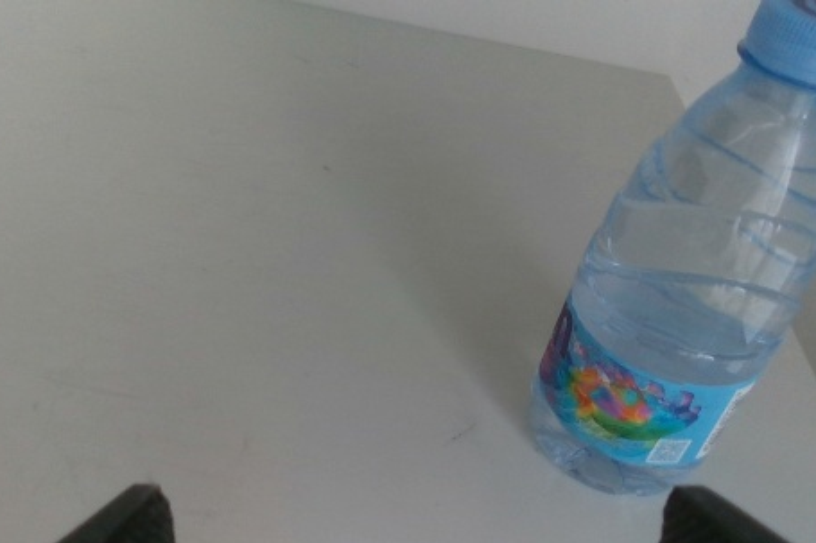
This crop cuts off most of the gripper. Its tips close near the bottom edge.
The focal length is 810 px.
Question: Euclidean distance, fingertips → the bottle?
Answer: 5.7 inches

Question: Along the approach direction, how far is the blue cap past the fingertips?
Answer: 4.2 inches

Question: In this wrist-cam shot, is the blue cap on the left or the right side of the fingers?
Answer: Right

